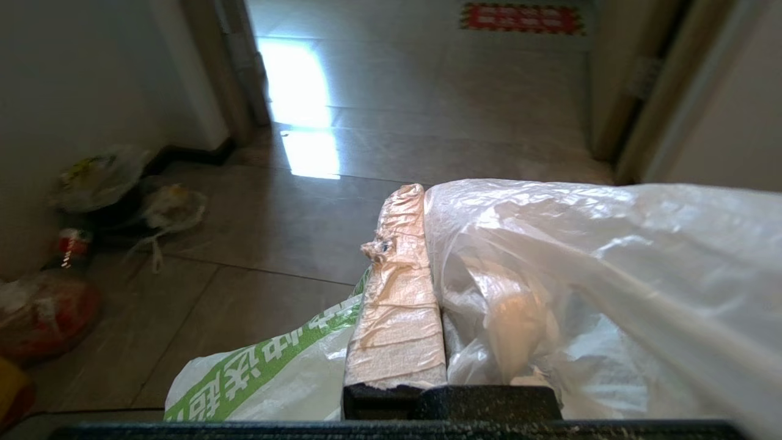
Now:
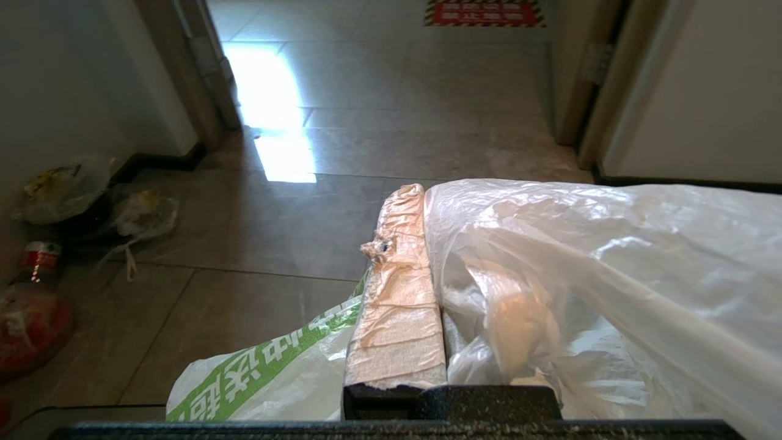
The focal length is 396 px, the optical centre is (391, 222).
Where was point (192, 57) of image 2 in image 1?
[228, 53]
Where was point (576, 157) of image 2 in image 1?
[612, 174]
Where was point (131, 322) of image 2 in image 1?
[154, 315]
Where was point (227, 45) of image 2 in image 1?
[261, 40]
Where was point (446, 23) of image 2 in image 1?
[481, 27]
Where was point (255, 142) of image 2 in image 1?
[284, 139]
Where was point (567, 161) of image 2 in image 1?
[602, 176]
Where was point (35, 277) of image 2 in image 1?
[66, 263]
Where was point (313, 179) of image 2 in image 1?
[339, 181]
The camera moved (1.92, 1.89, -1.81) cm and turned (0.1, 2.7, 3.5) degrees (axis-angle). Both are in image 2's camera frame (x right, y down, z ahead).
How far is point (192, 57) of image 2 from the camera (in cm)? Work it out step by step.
In image 1: (228, 53)
Lens distortion: small
With the camera's turn undone = (228, 53) rotated by (-0.1, -2.7, -3.5) degrees = (196, 61)
Disparity in x = 196 - 192 = 4 px, too small to triangulate
Depth by eye ≈ 114.1 cm
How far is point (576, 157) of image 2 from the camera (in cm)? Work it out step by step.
In image 1: (612, 174)
Lens distortion: small
With the camera's turn undone = (612, 174) rotated by (-0.1, -2.7, -3.5) degrees = (585, 163)
Disparity in x = 585 - 576 = 9 px, too small to triangulate
Depth by eye ≈ 117.9 cm
